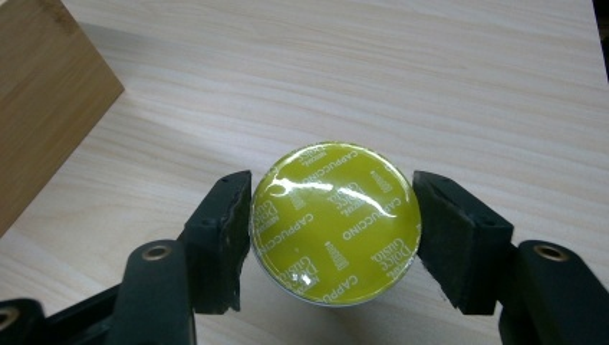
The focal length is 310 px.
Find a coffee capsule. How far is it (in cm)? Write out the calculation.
Location: (333, 219)
Edge pixels: (252, 224), (420, 224)
Span in the image = 420 - 252 = 168 px
Real span ≈ 4.6 cm
Distance = focal length · real span / span in the image = 310 · 4.6 / 168 = 8.5 cm
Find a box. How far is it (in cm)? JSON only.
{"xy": [43, 108], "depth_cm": 16.3}
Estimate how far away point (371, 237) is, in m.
0.082
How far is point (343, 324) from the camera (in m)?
0.132
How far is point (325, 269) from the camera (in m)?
0.080
